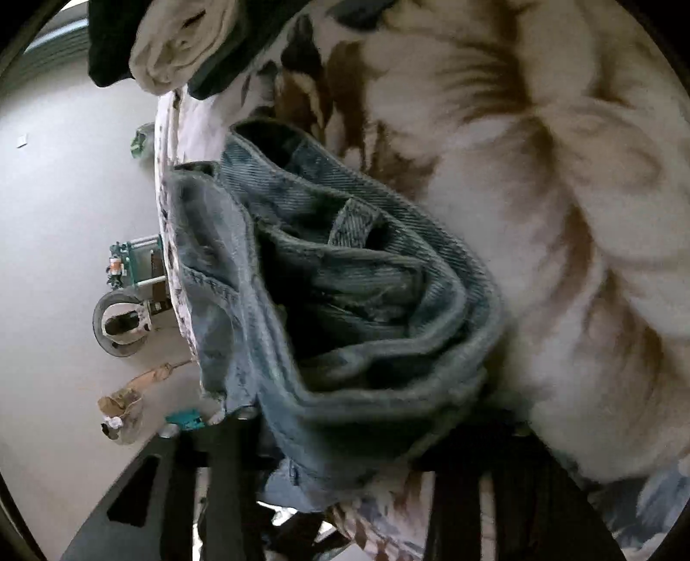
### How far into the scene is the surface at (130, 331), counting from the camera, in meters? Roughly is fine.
The camera is 1.27 meters from the surface at (130, 331).

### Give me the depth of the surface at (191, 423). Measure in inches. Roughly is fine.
It's about 63 inches away.

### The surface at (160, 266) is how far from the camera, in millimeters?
Roughly 1336 millimeters.

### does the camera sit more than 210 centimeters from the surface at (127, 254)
No

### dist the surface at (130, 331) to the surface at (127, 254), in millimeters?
Roughly 497 millimeters.

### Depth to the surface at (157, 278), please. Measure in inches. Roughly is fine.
Somewhere near 50 inches.

